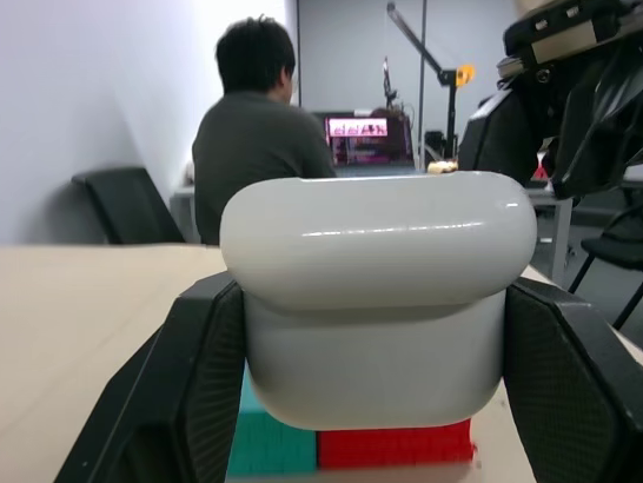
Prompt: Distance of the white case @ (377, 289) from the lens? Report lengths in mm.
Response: 76

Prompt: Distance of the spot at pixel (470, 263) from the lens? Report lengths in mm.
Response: 74

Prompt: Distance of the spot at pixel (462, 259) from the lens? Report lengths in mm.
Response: 74

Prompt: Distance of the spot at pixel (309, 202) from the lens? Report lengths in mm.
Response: 81

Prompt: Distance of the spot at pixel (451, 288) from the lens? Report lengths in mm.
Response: 76

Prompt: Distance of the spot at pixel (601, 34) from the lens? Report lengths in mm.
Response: 144

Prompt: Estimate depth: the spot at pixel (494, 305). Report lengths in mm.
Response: 84

